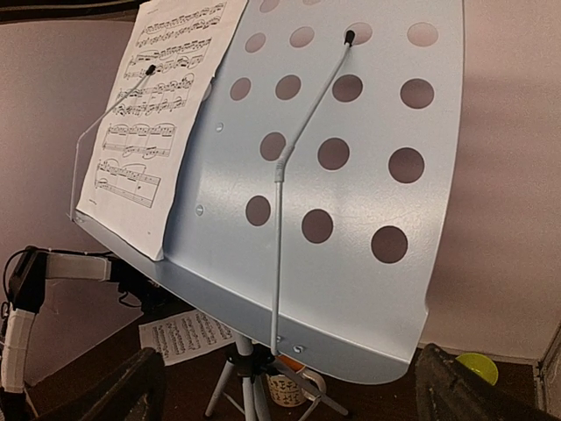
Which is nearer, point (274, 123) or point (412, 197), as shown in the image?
point (412, 197)

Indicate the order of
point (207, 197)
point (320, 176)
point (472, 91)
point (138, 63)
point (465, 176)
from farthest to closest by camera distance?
point (465, 176)
point (472, 91)
point (138, 63)
point (207, 197)
point (320, 176)

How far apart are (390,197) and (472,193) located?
47.6 cm

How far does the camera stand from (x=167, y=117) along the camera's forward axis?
0.249 metres

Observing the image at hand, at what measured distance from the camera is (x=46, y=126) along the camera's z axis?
22.95 inches

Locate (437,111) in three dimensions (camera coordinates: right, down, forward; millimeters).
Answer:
(83, -52, 141)

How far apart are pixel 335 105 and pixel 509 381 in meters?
0.728

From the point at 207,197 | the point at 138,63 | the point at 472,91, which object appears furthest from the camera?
the point at 472,91

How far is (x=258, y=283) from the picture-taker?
187 millimetres

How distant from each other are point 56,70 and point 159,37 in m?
0.569

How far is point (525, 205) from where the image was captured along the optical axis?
0.450 m

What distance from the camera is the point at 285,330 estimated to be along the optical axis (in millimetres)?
158

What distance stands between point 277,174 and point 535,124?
1.749 feet

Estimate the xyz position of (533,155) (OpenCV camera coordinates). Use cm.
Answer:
(46.6, -9.9, 41.7)

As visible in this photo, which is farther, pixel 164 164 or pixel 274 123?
pixel 164 164

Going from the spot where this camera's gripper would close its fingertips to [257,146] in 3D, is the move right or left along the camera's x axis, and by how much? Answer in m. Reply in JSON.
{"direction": "left", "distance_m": 0.020}

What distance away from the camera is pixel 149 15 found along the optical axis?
12.10 inches

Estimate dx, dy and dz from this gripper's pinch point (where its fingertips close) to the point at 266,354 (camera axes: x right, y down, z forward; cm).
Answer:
(-2.5, 12.4, 24.2)

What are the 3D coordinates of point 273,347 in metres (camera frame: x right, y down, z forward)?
(-0.006, 0.067, 0.132)

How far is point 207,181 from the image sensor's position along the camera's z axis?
0.218 metres

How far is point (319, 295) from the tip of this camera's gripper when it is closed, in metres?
0.075

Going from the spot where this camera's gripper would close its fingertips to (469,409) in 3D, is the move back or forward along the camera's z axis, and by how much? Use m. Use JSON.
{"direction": "back", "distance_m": 0.037}

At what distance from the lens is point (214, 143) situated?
0.219 metres

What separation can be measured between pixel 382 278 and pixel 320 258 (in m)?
0.038

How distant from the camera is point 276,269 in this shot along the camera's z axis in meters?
0.176

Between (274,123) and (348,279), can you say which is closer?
(348,279)

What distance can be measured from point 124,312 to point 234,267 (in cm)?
84.3
